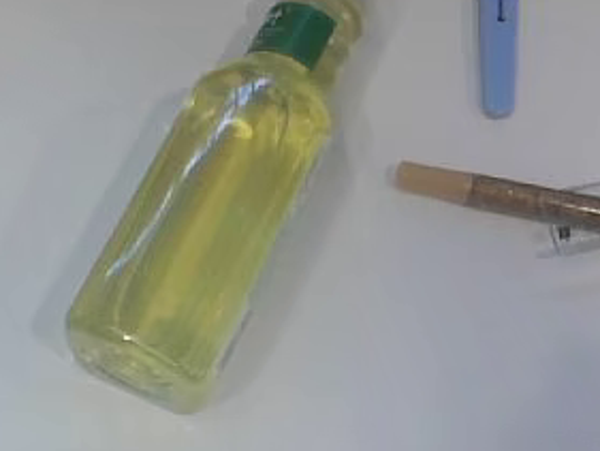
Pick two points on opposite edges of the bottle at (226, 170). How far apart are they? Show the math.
Physical size: about 5.6 cm
Edges: (166, 142), (293, 201)
Apparent size = sqrt((293 - 166)^2 + (201 - 142)^2) = 140 px
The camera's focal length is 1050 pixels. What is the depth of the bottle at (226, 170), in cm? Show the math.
Depth = focal length * physical size / apparent size = 1050 * 5.6 / 140 = 42.0 cm
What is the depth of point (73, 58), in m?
0.488
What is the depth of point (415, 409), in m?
0.438
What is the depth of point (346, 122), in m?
0.482
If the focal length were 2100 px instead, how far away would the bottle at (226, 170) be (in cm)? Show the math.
Depth = focal length * physical size / apparent size = 2100 * 5.6 / 140 = 84.0 cm
